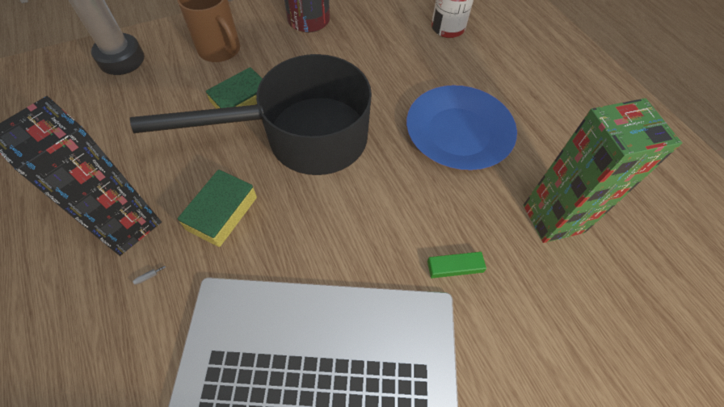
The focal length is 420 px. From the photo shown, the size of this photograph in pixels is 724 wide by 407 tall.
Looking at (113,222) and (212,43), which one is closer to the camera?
(113,222)

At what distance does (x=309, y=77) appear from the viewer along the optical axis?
0.69 metres

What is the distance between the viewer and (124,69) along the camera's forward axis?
750 millimetres

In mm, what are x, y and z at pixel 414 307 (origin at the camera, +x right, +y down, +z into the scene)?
(69, 135, 543)

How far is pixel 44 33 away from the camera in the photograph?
2077mm

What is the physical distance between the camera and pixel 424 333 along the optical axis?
52.7 centimetres

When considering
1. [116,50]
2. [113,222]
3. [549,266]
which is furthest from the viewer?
[116,50]

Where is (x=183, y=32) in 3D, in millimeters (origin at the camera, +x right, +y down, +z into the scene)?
(-351, -337, 824)

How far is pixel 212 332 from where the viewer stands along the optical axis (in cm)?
52.2

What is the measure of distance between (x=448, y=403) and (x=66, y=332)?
19.00 inches

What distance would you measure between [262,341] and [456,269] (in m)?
0.27

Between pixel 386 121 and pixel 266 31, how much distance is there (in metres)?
0.33

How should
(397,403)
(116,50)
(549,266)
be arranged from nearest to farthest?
(397,403) < (549,266) < (116,50)

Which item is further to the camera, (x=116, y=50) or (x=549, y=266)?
(x=116, y=50)

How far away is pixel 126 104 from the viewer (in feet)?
2.38

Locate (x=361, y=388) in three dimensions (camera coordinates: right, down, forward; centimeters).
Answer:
(0.0, 21.8, 49.2)

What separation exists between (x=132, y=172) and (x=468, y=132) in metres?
0.55

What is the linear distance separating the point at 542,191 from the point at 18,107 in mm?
863

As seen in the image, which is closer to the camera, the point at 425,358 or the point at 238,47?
the point at 425,358

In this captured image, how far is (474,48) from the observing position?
32.19 inches

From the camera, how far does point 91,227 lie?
0.51 metres

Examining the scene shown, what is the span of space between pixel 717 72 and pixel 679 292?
210.1cm

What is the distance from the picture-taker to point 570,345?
1.754 feet
